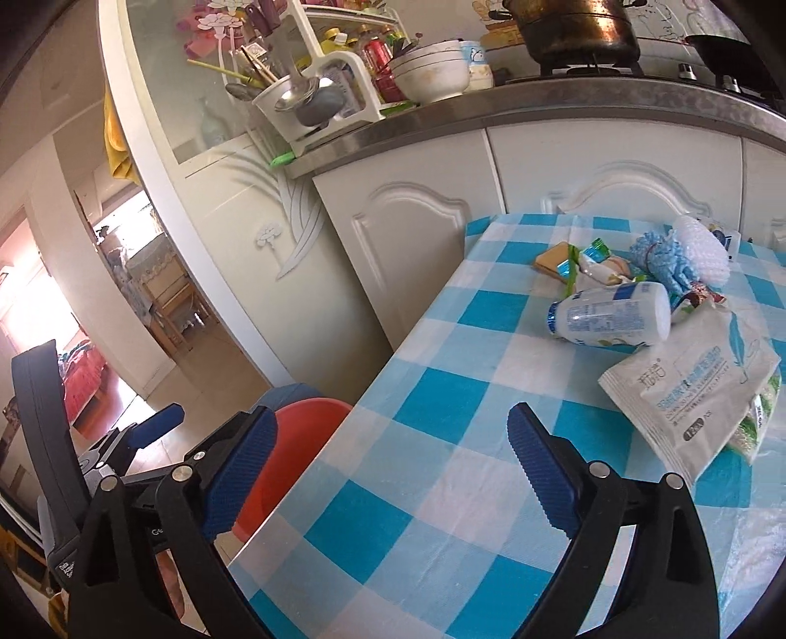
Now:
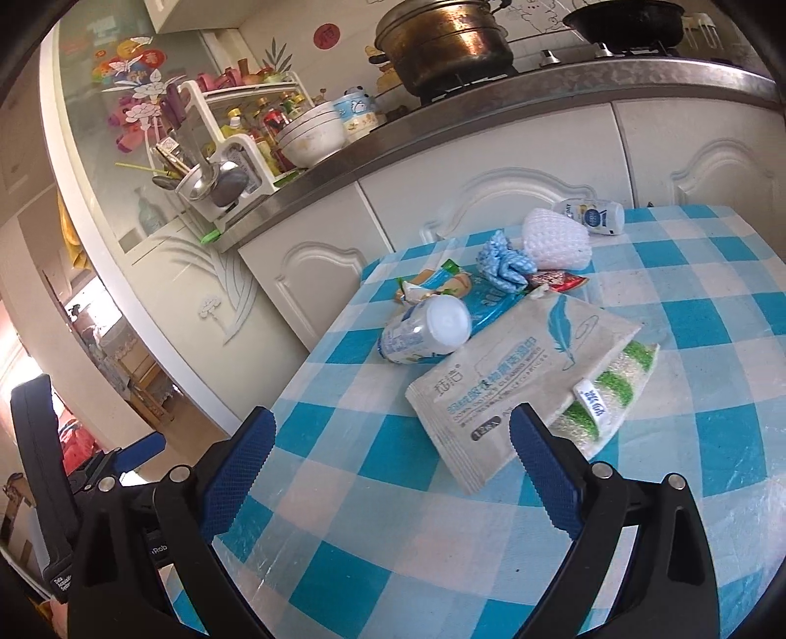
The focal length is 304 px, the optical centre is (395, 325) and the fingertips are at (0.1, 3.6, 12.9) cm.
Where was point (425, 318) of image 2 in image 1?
[653, 306]
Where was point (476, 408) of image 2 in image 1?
[684, 408]
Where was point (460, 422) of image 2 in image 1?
[672, 420]
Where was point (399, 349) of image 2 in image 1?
[598, 329]
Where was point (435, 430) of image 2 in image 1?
[646, 427]
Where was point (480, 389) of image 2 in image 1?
[683, 389]
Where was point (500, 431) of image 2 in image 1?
[705, 433]
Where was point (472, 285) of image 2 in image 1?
[631, 273]
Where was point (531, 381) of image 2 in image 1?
[719, 389]
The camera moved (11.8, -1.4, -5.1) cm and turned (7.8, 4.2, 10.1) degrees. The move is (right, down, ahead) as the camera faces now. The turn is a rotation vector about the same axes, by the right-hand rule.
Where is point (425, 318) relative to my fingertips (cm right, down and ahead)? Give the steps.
Match in image 1: (653, 306)
Lens distortion: too large to triangulate
Depth by eye ≈ 19.2 cm
Right of the camera = (x - centre x) · depth / focal length = (425 - 395) · 19.2 / 304 = 1.9 cm
Down from the camera = (y - centre y) · depth / focal length = (318 - 325) · 19.2 / 304 = -0.4 cm
Offset = (right, down, depth) - fingertips = (1.9, -0.4, 19.2) - (0.1, 3.6, 12.9) = (1.8, -4.0, 6.3) cm
Between the fingers? no
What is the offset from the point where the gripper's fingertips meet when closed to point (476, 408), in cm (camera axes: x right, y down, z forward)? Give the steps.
Match in image 1: (684, 408)
Lens distortion: too large to triangulate
Depth by eye ≈ 16.6 cm
Right of the camera ≈ 4.7 cm
Down from the camera ≈ 4.8 cm
Offset = (right, down, depth) - fingertips = (4.7, 4.8, 16.6) - (0.1, 3.6, 12.9) = (4.6, 1.2, 3.7) cm
Between the fingers? no
